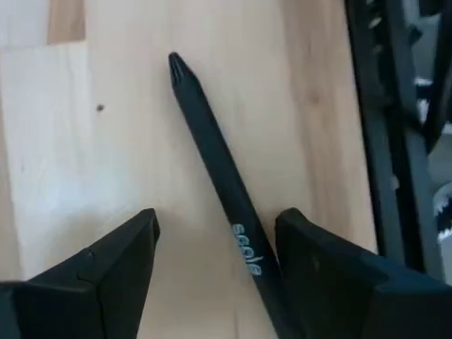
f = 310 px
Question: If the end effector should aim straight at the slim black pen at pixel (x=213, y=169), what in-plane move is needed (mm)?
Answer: left by 3 millimeters / up by 29 millimeters

